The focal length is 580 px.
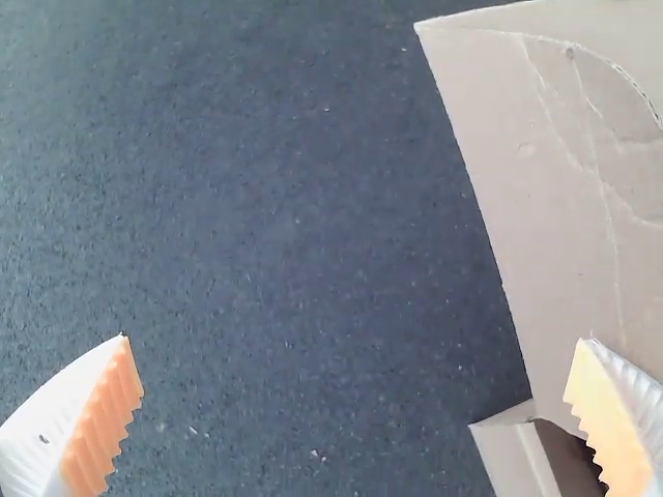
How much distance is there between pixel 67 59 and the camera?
32.3 centimetres

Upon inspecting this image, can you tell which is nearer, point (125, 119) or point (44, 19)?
point (125, 119)

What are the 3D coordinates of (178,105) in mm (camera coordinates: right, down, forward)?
(-104, -89, 308)

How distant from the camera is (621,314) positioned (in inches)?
5.08

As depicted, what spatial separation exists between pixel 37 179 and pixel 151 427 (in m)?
0.167

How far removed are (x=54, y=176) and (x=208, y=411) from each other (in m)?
0.170

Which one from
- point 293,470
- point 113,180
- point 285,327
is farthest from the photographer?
point 113,180

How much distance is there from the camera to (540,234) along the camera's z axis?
152 millimetres

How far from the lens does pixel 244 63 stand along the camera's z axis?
31.6 centimetres

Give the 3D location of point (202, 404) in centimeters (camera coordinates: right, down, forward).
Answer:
(-7.4, 6.9, 25.7)

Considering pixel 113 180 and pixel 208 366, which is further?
pixel 113 180

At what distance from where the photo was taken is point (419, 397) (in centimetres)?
25.9

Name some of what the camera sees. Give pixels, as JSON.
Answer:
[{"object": "lid", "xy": [580, 187]}]

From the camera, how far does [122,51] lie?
0.323m

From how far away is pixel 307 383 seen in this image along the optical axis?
10.27 inches

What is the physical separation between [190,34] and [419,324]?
8.96 inches

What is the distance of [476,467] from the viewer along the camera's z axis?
0.248 meters

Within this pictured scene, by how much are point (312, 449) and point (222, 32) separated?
25.0cm
